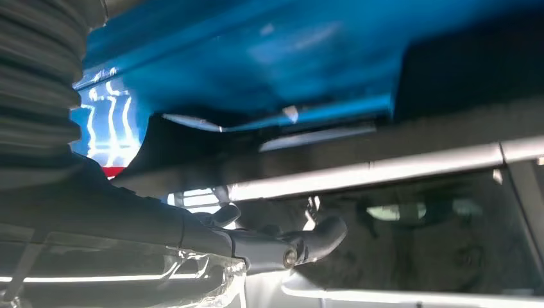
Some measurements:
<question>What is the distance between pixel column 398, row 224 and pixel column 446, row 194, measured point to point?
A: 1.6 in
B: 5.7 in
C: 3.0 in
D: 0.9 in</question>
<answer>B</answer>
<question>Guess how far pixel column 398, row 224 is from the lens.
A: 53.7 in
B: 30.6 in</question>
<answer>B</answer>
<question>Tell me the distance from the viewpoint to pixel column 446, row 194.
A: 29.0 in
B: 46.7 in</question>
<answer>A</answer>
